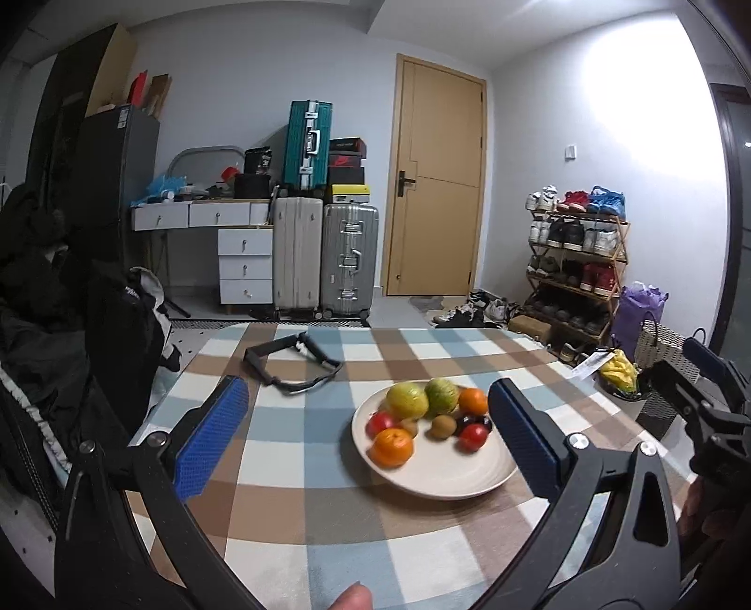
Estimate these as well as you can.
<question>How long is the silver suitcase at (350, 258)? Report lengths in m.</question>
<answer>Best guess, 0.747m.</answer>
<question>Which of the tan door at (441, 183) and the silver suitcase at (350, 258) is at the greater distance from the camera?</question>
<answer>the tan door</answer>
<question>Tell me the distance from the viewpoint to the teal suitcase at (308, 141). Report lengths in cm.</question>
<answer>The teal suitcase at (308, 141) sits about 157.5cm away.</answer>
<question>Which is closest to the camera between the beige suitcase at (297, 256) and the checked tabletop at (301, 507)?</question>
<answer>The checked tabletop.</answer>
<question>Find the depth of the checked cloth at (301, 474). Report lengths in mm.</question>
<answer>Depth: 241mm.</answer>
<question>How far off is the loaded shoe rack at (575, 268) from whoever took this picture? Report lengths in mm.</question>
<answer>That's 1418mm.</answer>
